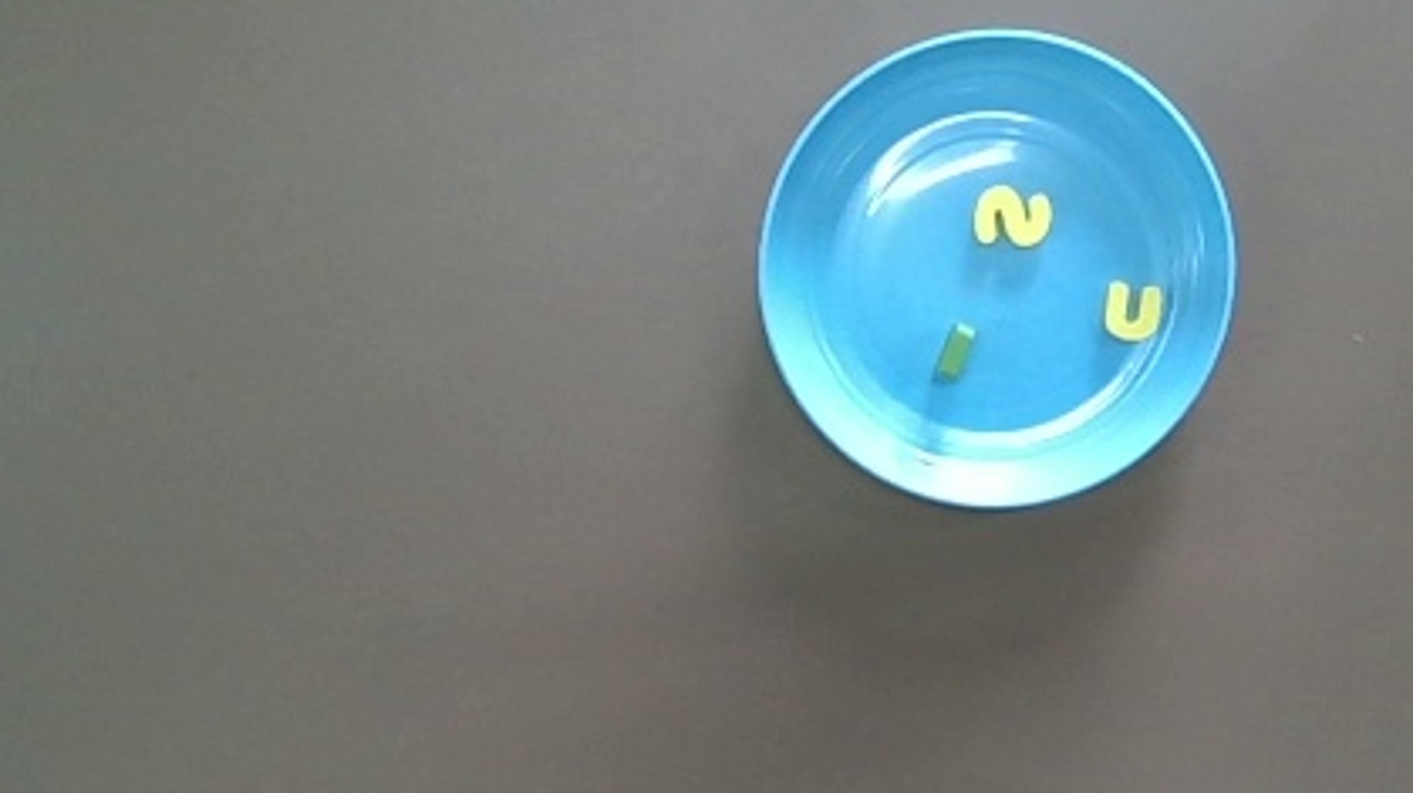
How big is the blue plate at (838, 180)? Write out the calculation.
True span ~ 19.6 cm
Edges: (998, 32), (998, 507)
Span in the image = 507 - 32 = 475 px
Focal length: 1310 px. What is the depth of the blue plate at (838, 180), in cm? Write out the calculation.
Distance = focal length * true span / span in the image = 1310 * 19.6 / 475 = 54.1 cm
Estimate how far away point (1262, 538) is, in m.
0.579
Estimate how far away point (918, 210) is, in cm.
55.6
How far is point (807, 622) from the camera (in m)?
0.581
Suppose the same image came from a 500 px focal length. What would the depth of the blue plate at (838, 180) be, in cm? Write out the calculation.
Distance = focal length * true span / span in the image = 500 * 19.6 / 475 = 20.6 cm
